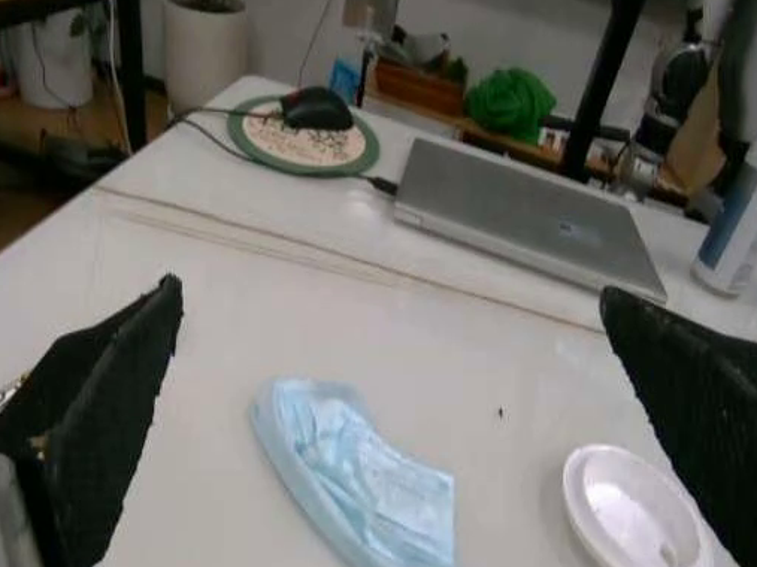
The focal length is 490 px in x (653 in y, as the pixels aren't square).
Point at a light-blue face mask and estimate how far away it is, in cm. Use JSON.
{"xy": [381, 508], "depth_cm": 31.4}
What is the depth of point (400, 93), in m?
2.129
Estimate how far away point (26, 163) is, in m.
1.839
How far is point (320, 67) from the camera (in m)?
2.511
